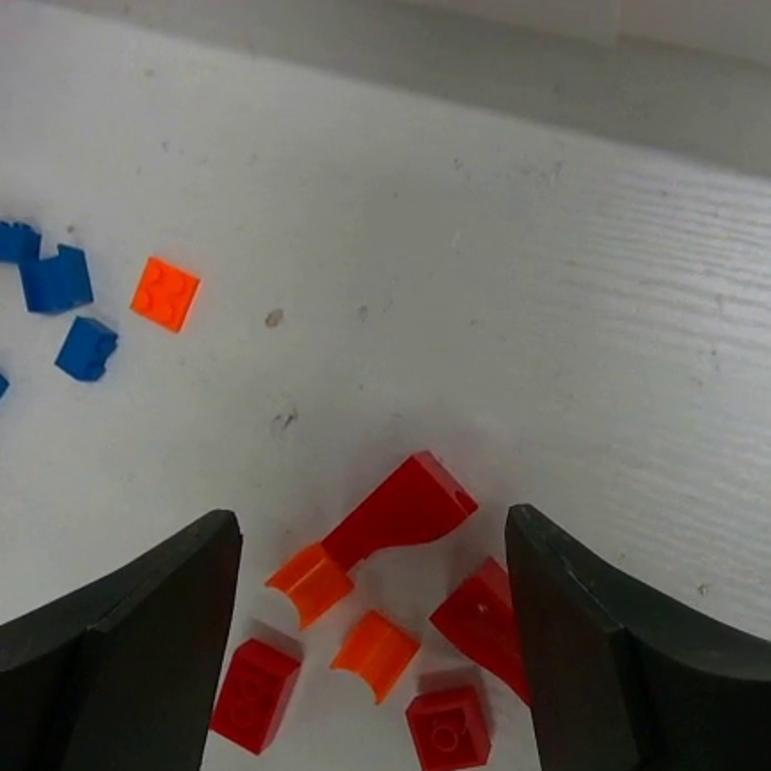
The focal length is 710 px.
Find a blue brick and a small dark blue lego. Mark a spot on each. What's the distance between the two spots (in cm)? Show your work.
Blue brick: at (55, 283), depth ~ 19.7 cm
Small dark blue lego: at (91, 341), depth ~ 19.4 cm
Offset across the image ~ 2.1 cm
Depth offset = 19.7 - 19.4 = 0.3 cm
Distance = sqrt(offset across the image**2 + depth offset**2) = sqrt(2.1**2 + 0.3**2) = 2.1 cm
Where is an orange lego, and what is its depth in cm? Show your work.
Location: (166, 292)
Edges: (154, 320), (175, 268)
Apparent size = sqrt((175 - 154)**2 + (320 - 268)**2) = 56 px
True size ~ 1.5 cm
Depth = focal length * true size / apparent size = 710 * 1.5 / 56 = 19.0 cm
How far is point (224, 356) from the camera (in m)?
0.190
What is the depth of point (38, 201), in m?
0.205
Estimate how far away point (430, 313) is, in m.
0.174
